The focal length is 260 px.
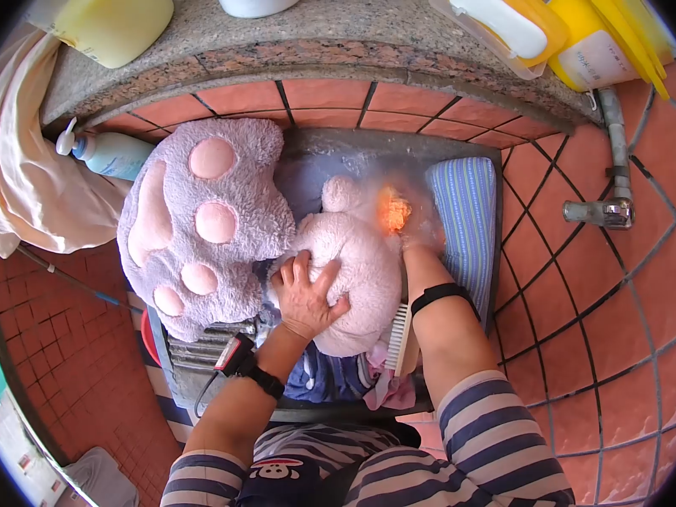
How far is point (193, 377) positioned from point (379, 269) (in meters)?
0.423

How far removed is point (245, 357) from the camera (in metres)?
0.327

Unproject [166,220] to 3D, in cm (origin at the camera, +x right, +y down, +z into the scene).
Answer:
(-22.5, -4.3, 28.4)

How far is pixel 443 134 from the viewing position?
15.39 inches

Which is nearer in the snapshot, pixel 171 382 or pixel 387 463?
pixel 387 463

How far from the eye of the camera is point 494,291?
46.0 centimetres

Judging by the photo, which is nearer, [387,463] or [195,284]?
[387,463]

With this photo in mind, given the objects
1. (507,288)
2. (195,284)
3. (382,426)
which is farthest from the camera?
(382,426)

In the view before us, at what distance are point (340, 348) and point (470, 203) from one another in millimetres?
316

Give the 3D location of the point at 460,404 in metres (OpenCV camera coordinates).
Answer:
(0.125, 0.155, 0.211)

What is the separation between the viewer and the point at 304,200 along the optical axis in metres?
0.393

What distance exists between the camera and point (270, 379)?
0.332 meters

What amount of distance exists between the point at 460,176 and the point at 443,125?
0.087m

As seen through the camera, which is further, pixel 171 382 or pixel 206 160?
pixel 171 382

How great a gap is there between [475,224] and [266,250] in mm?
320

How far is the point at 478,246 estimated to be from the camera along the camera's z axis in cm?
37.8

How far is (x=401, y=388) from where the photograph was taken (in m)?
0.486

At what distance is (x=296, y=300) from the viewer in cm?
39.0

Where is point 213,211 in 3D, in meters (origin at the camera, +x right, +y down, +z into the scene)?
(-0.152, -0.051, 0.288)

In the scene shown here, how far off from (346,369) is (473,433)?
11.55 inches

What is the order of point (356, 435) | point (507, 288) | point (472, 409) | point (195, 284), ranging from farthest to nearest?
point (507, 288) > point (356, 435) > point (195, 284) > point (472, 409)

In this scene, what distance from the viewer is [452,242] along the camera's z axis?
40.7cm

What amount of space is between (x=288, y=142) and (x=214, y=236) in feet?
0.626
